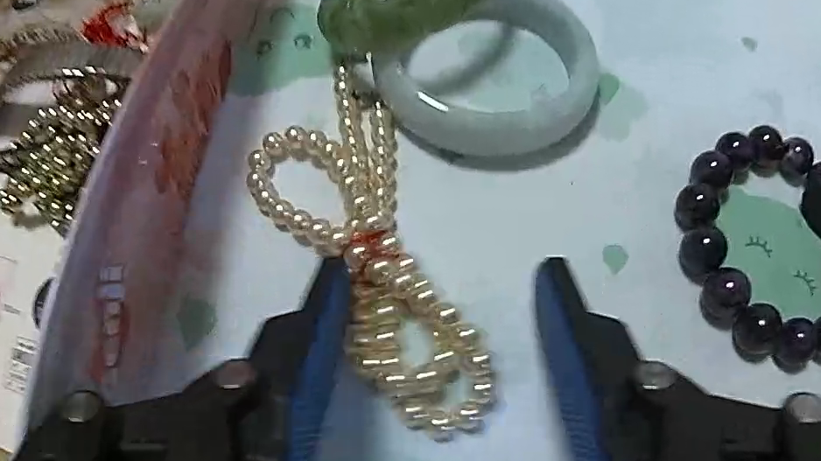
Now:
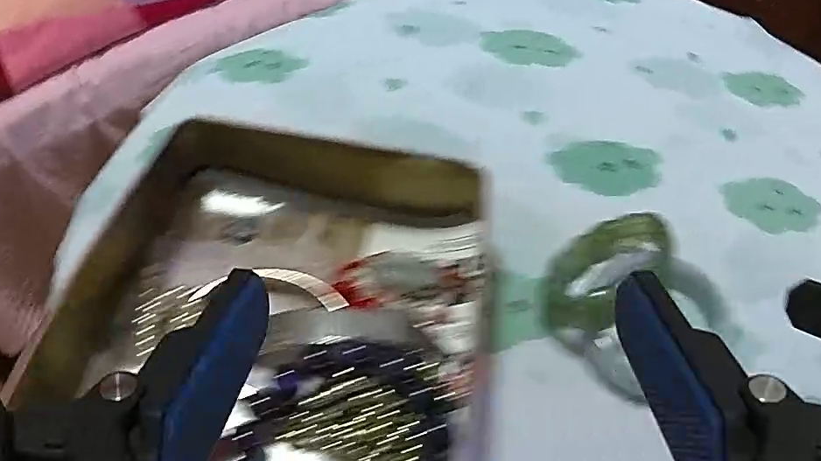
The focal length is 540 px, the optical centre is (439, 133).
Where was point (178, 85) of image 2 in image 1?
out of view
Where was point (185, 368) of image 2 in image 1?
on the gripper
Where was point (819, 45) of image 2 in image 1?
out of view
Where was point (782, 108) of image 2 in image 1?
out of view
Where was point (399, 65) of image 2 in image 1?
out of view
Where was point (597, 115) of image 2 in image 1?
out of view
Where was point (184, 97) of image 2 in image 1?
out of view
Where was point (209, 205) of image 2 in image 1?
out of view
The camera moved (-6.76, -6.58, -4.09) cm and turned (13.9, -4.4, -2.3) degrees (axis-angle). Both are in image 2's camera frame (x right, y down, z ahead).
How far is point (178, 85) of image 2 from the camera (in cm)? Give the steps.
Same point in image 1: out of view, so can't triangulate
Depth by eye ≈ 33.1 cm
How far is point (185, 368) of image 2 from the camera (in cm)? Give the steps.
Same point in image 1: it moves with the camera, so can't triangulate
Depth by eye ≈ 7.6 cm
